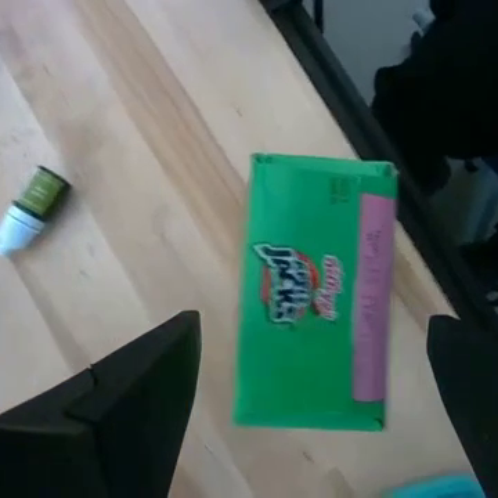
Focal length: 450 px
[request] If the picture were rotated 90 degrees to the left, would the flat green cardboard packet @ (x=316, y=292) sit below or above the small green dropper bottle @ (x=31, y=206)?
[reply] above
[request] Is the horizontal gap from the small green dropper bottle @ (x=31, y=206) to the left edge bigger than half the image width?
[reply] no
